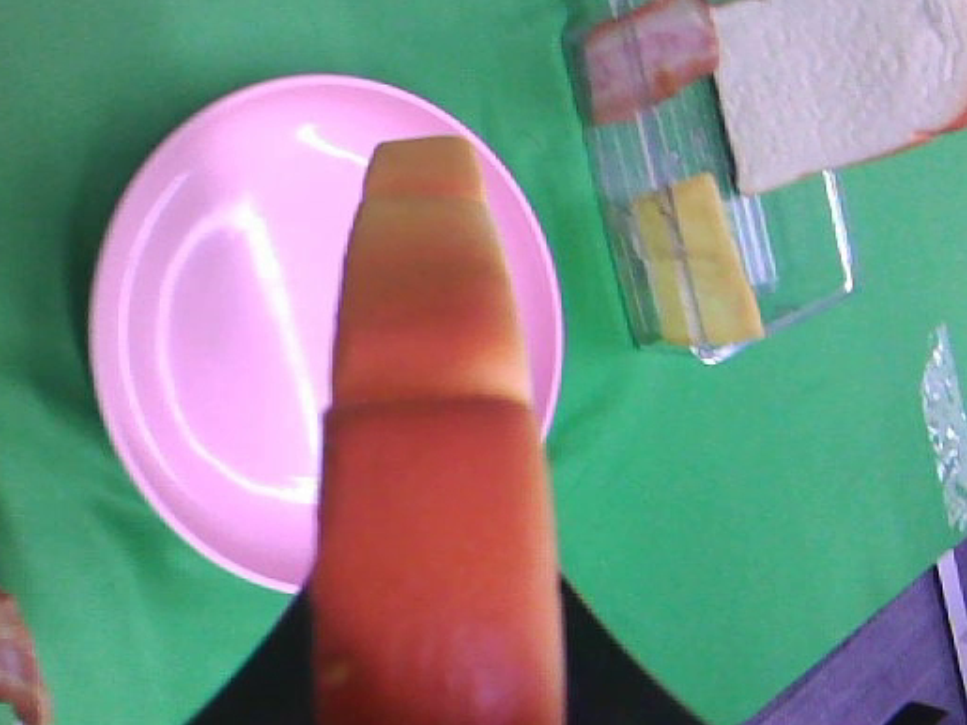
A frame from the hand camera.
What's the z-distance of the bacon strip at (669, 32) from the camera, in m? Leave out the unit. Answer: 0.420
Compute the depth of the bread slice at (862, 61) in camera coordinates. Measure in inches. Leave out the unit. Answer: 17.9
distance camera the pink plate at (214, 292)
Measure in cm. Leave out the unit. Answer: 36.2
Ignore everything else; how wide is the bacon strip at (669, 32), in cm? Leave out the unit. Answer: 6.2
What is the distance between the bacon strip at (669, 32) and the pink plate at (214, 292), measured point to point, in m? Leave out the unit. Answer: 0.235
